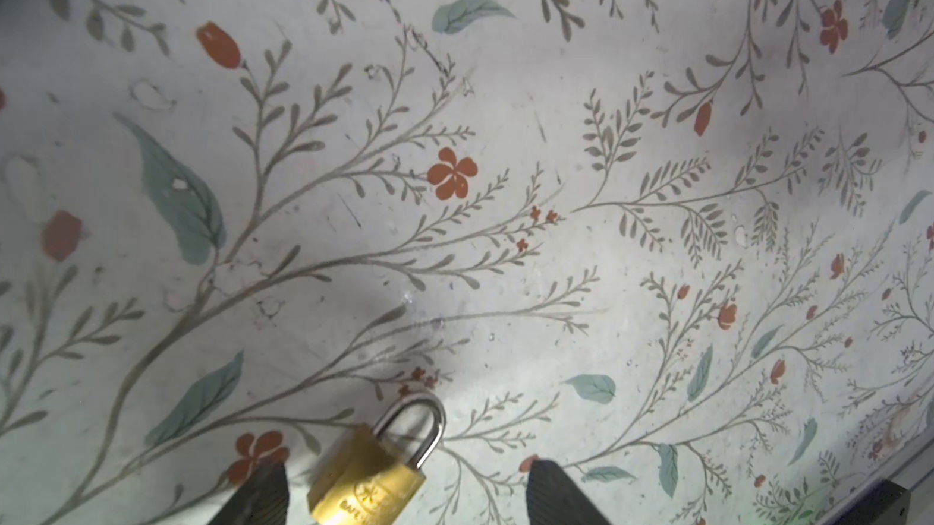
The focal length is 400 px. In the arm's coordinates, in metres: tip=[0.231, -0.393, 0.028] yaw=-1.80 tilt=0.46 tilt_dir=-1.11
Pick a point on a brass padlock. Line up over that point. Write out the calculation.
Brass padlock: at (367, 484)
Spot straight below the gripper: (384, 446)
Gap right in the picture ≈ -0.005 m
Gap up in the picture ≈ -0.009 m
Picture right, in the arm's axes = (cos(yaw), sin(yaw)) = (cos(-1.80), sin(-1.80)) = (-0.227, -0.974)
Picture up, in the arm's axes = (-sin(yaw), cos(yaw)) = (0.974, -0.227)
Move = gap right × picture right + gap up × picture up = -0.005 × (-0.227, -0.974) + (-0.009) × (0.974, -0.227) = (-0.008, 0.007) m
Target = tip + move = (0.231, -0.393) + (-0.008, 0.007) = (0.223, -0.386) m
Length of the move = √((-0.008)² + 0.007²) = 0.011 m
Lined up to begin with (within 0.02 m)? 0.011 < 0.02, so yes
